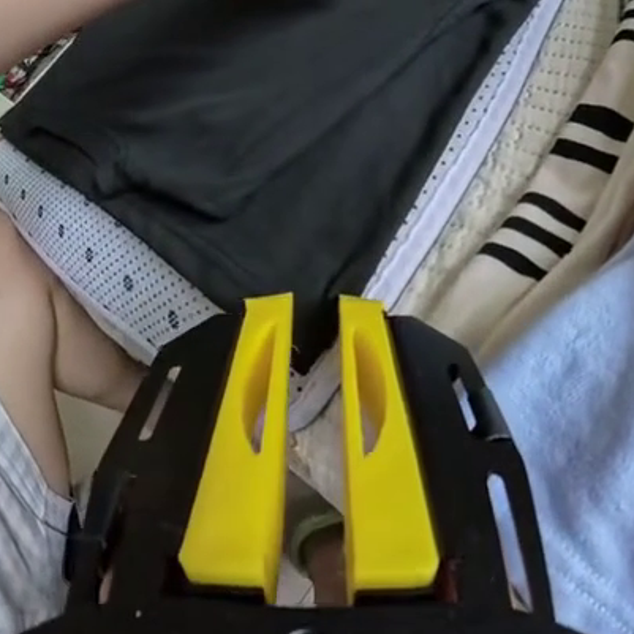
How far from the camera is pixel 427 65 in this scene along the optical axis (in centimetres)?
19.8

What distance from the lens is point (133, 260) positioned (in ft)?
0.850

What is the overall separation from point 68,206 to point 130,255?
3.87 inches

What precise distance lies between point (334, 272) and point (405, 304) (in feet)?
0.105

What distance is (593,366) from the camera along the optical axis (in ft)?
0.370

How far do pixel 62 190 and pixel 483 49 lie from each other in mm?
314

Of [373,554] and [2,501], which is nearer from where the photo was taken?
[373,554]

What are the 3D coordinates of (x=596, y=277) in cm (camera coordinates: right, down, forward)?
(8.6, -1.2, 12.3)

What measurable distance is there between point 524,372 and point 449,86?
0.150 m

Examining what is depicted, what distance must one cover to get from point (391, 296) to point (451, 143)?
79mm

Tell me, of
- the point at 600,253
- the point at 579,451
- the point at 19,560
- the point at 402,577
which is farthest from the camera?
the point at 19,560

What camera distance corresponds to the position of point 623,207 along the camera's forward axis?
0.152m

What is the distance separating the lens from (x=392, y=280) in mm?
180

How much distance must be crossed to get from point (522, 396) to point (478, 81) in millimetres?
159

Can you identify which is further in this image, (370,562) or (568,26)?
(568,26)

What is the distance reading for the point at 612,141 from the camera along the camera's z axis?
169 millimetres

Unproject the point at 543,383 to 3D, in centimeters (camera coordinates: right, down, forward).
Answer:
(6.5, 1.9, 11.9)

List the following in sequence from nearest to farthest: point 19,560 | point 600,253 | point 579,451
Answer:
1. point 579,451
2. point 600,253
3. point 19,560

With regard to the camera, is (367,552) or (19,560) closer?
(367,552)

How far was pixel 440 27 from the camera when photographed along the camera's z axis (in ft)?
0.639

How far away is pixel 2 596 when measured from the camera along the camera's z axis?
28.5 cm

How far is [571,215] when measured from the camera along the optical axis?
16.9 cm

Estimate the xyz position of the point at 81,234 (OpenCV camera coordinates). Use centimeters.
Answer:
(-17.0, -5.9, 29.4)
